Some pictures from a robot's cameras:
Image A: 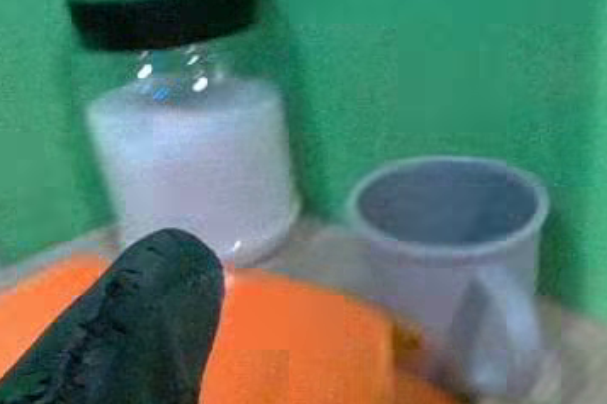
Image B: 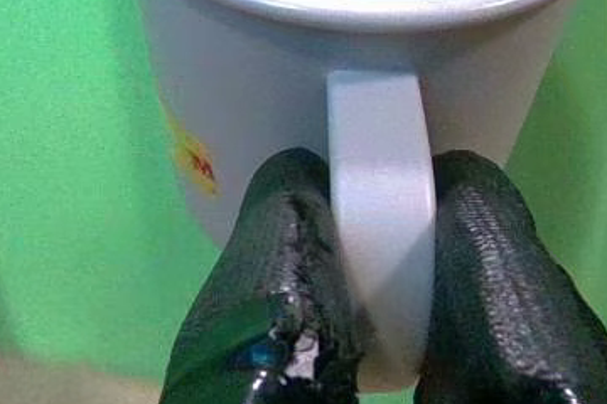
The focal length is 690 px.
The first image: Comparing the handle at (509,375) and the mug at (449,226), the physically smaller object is the handle.
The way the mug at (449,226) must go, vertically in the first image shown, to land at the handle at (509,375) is down.
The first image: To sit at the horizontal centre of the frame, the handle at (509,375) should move left.
